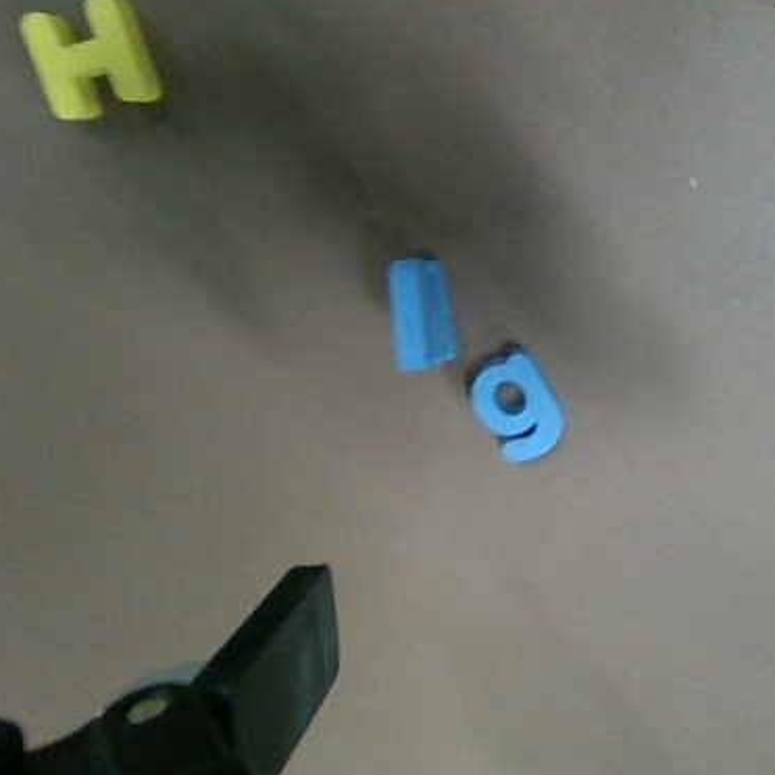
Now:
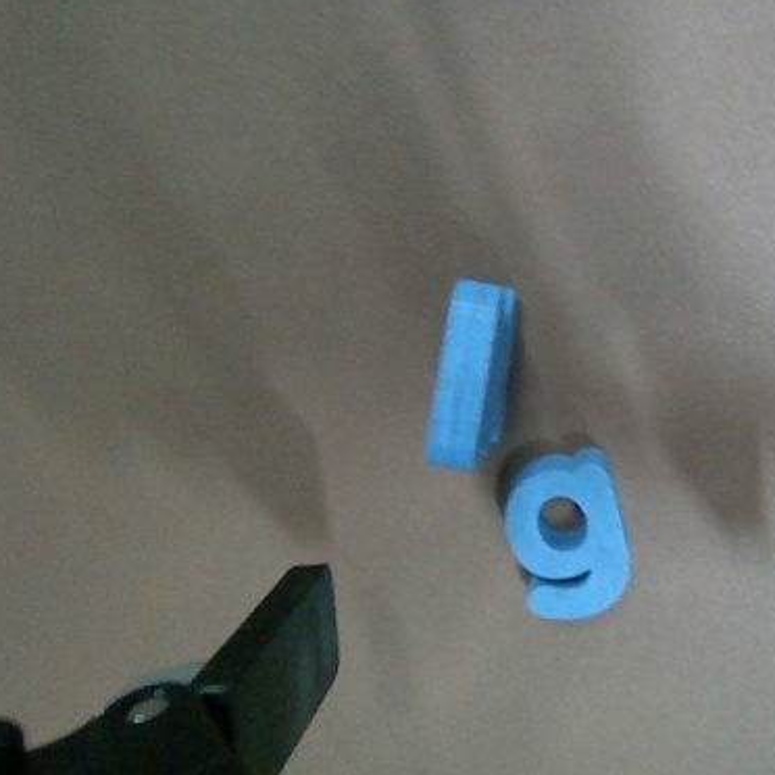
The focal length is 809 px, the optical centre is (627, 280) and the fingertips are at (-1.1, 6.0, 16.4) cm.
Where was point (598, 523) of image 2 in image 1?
[533, 392]
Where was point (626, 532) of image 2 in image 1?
[553, 394]
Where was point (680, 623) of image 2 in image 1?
[607, 446]
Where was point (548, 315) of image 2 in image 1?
[462, 270]
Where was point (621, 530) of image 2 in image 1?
[549, 393]
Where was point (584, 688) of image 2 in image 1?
[556, 503]
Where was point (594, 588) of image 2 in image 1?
[542, 434]
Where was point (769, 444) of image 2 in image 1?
[630, 320]
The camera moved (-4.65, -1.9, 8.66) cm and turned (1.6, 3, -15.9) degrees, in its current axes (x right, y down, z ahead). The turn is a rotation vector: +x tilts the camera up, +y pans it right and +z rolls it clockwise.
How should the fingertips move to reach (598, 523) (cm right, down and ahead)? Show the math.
In image 1: (533, 392)
Lens distortion: small
Without the rotation = (533, 392) rotated by (-1.6, -3, 15.9) degrees = (459, 380)
Shift in y = 380 - 523 = -143 px
Pixels from centre = 380 - 280 = 100 px
Depth = (focal length × move down - pixels from centre × move ahead) / shift = (809 × (-1.9) - 100 × 8.66) / (-143) = (-1537.1 - 866) / (-143) = -2403.1 / (-143) = 16.8 cm
Right of the camera = (x - centre x) × depth / focal length = (598 - 627) × 16.8 / 809 = -0.6 cm
Down from the camera = (y - centre y) × depth / focal length = (523 - 280) × 16.8 / 809 = 5.0 cm
Offset = (right, down, depth) - fingertips = (-0.6, 5.0, 16.8) - (-1.1, 6.0, 16.4) = (0.5, -1.0, 0.4) cm
Between the fingers? maybe
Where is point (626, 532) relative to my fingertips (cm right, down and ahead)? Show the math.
In image 1: (553, 394)
Lens distortion: small
Without the rotation = (553, 394) rotated by (-1.6, -3, 15.9) degrees = (478, 387)
Shift in x = 478 - 626 = -148 px
Pixels from centre = 478 - 627 = -149 px
Depth = (focal length × move right - pixels from centre × move ahead) / shift = (809 × (-4.65) - (-149) × 8.66) / (-148) = (-3761.85 - (-1290.34)) / (-148) = -2471.51 / (-148) = 16.7 cm
Right of the camera = (x - centre x) × depth / focal length = (626 - 627) × 16.7 / 809 = 0.0 cm
Down from the camera = (y - centre y) × depth / focal length = (532 - 280) × 16.7 / 809 = 5.2 cm
Offset = (right, down, depth) - fingertips = (0.0, 5.2, 16.7) - (-1.1, 6.0, 16.4) = (1.1, -0.8, 0.3) cm
Between the fingers? yes
